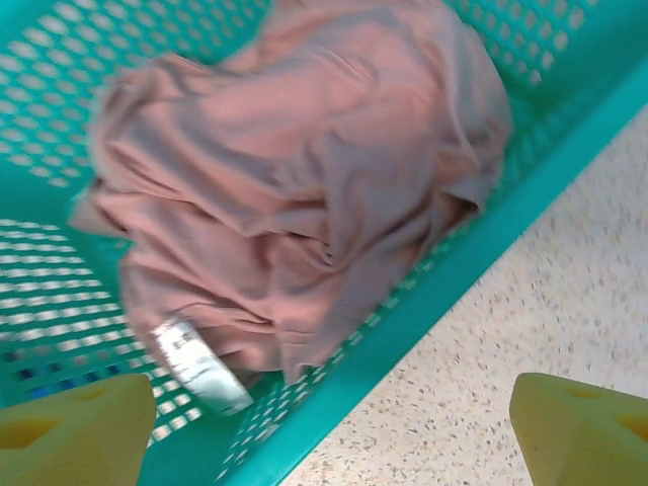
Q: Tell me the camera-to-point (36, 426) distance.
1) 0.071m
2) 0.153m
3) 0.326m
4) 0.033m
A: 1
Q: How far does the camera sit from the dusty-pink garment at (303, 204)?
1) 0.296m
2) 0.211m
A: 2
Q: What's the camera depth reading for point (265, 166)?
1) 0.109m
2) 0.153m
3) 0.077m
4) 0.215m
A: 4
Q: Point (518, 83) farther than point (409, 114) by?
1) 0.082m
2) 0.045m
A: 2
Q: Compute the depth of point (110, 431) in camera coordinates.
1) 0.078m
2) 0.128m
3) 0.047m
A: 1
